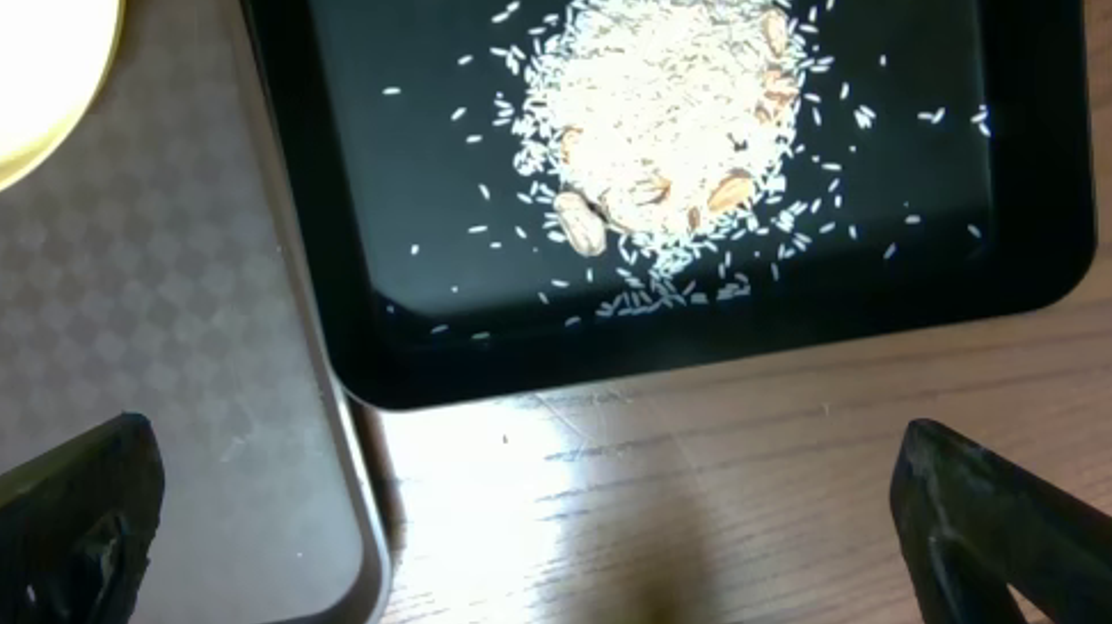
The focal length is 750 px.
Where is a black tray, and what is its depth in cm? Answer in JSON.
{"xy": [973, 33], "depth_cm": 27.9}
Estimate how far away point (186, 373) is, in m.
0.308
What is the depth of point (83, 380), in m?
0.309
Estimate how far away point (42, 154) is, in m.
0.284
